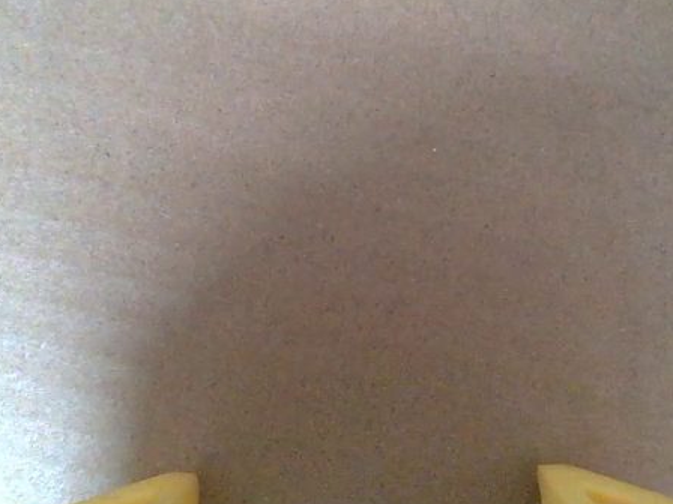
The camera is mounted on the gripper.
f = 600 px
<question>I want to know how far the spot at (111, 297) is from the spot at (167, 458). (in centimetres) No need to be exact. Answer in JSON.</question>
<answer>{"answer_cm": 3}</answer>
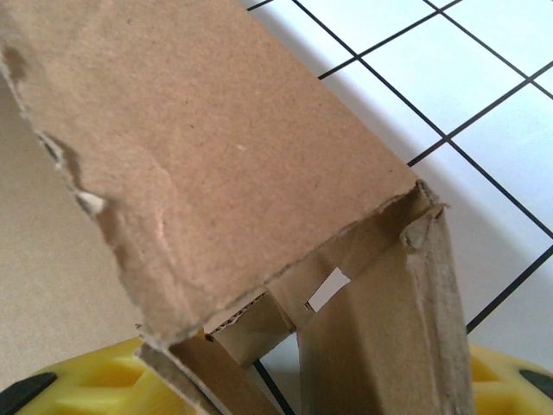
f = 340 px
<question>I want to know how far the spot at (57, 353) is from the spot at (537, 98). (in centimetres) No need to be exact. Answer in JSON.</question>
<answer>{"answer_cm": 38}</answer>
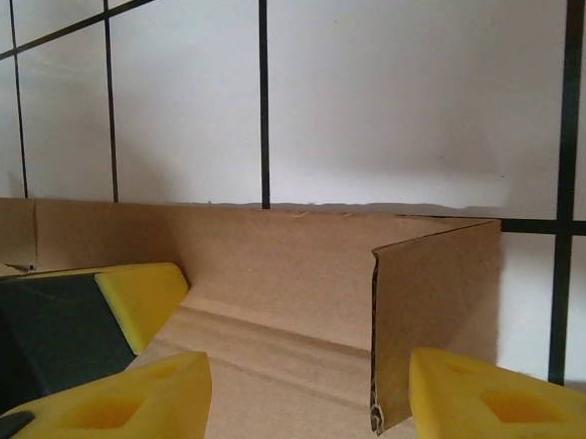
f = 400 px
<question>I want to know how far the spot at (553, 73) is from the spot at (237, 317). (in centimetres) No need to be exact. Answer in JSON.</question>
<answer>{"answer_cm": 14}</answer>
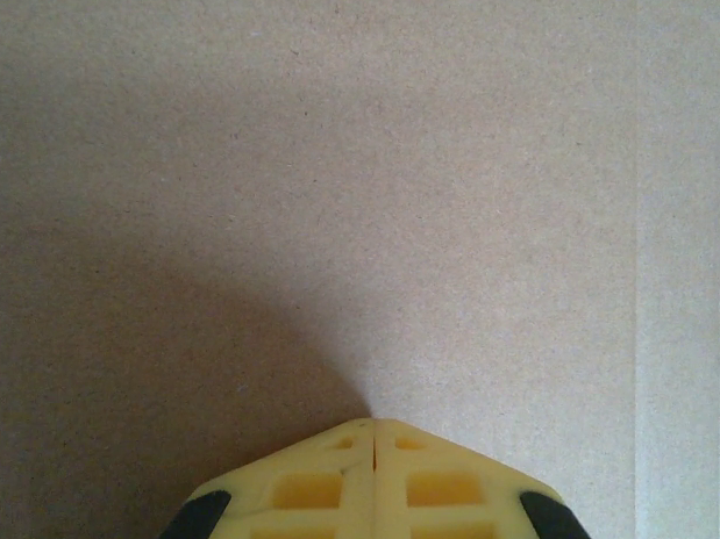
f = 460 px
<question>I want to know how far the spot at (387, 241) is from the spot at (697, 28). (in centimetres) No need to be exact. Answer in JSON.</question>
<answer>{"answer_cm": 13}</answer>
